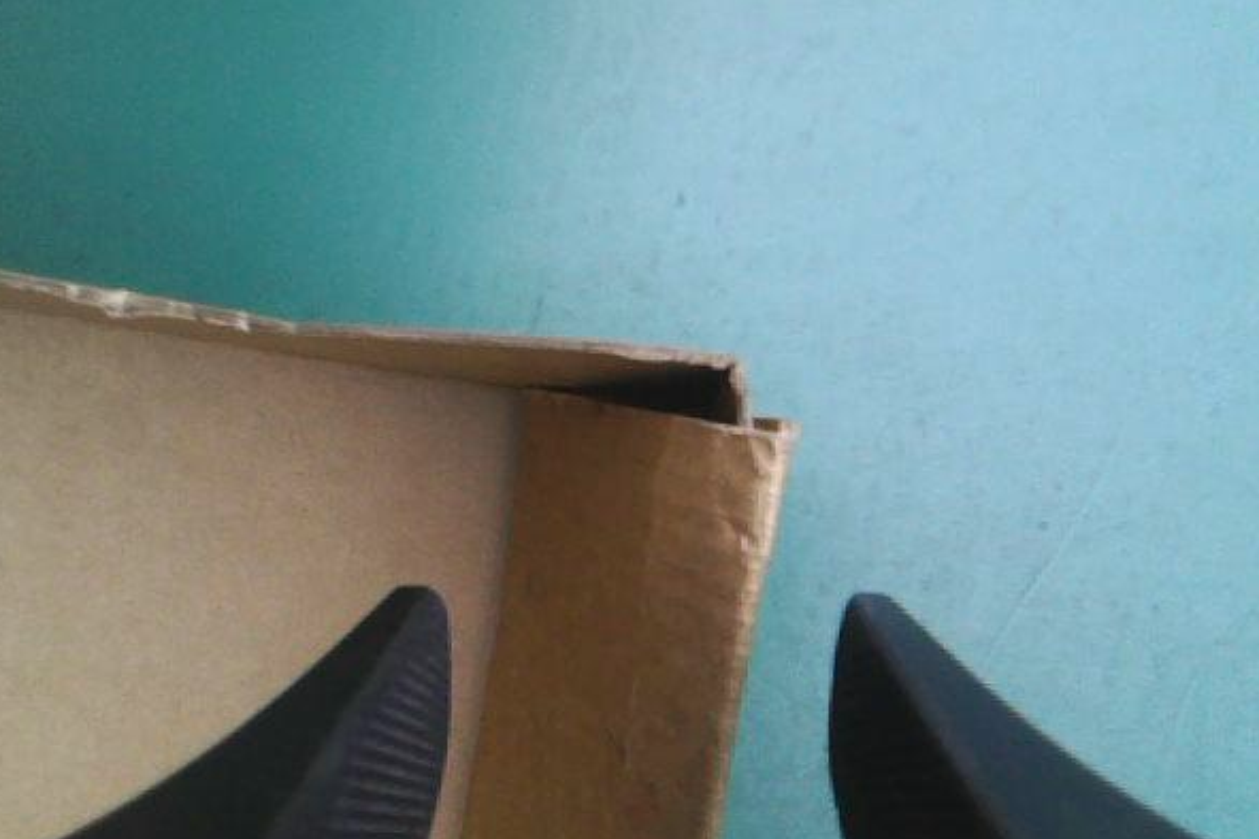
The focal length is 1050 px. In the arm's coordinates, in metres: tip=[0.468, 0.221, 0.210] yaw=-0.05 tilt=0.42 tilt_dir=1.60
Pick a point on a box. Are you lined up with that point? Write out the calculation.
Box: pixel (194, 486)
Where the gripper would land: (646, 624)
Error right in the picture ~ -0.103 m
Error up in the picture ~ 0.016 m
Picture right, in the arm's axes = (cos(yaw), sin(yaw)) = (cos(-0.05), sin(-0.05)) = (0.999, -0.050)
Picture up, in the arm's axes = (-sin(yaw), cos(yaw)) = (0.050, 0.999)
Move = error right * picture right + error up * picture up = -0.103 * (0.999, -0.050) + 0.016 * (0.050, 0.999) = (-0.102, 0.021) m
Target = tip + move = (0.468, 0.221) + (-0.102, 0.021) = (0.366, 0.242) m
Length of the move = sqrt((-0.102)**2 + 0.021**2) = 0.104 m
Lined up (within 0.02 m)? 0.104 >= 0.02, so no
